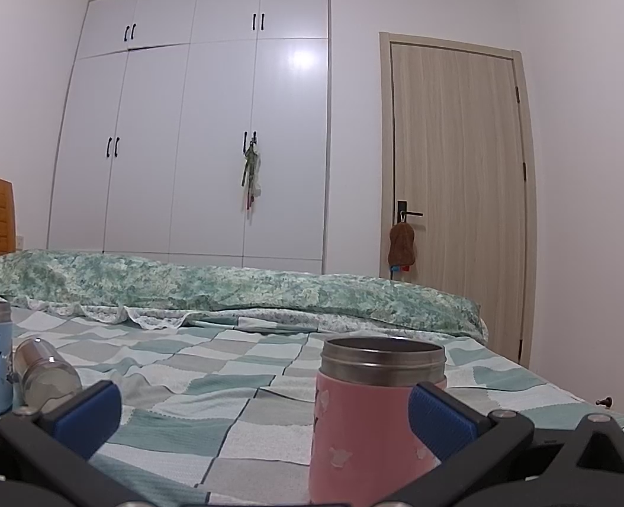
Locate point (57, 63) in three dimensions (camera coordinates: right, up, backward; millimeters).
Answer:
(-1620, 1277, -2332)

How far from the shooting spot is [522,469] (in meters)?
0.08

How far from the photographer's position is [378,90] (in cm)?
241.7

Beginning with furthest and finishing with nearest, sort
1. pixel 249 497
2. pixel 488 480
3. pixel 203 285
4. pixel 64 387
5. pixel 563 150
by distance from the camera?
pixel 563 150 → pixel 203 285 → pixel 64 387 → pixel 249 497 → pixel 488 480

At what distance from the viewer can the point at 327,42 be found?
8.037 feet

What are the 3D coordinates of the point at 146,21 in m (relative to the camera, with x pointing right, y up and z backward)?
(-1.060, 1.574, -2.503)

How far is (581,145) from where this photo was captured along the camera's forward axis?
1.86 meters

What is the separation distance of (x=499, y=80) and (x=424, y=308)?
194.0 cm

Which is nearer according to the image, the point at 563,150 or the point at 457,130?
the point at 563,150

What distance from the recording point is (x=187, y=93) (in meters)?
2.45

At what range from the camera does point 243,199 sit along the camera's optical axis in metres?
2.38

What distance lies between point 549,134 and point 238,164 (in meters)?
1.78

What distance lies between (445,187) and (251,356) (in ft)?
6.13

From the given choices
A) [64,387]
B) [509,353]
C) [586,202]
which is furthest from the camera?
[509,353]

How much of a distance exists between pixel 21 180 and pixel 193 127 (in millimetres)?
1073

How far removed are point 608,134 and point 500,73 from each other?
3.288 ft

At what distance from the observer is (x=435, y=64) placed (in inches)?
95.40

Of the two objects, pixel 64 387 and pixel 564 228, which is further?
pixel 564 228

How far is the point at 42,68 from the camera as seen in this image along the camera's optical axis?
7.172 ft

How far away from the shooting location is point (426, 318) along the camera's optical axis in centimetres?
114.6

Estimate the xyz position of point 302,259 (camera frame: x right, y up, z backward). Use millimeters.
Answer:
(-52, -30, -2348)

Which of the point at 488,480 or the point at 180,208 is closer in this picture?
the point at 488,480

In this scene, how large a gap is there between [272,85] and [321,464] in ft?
8.09
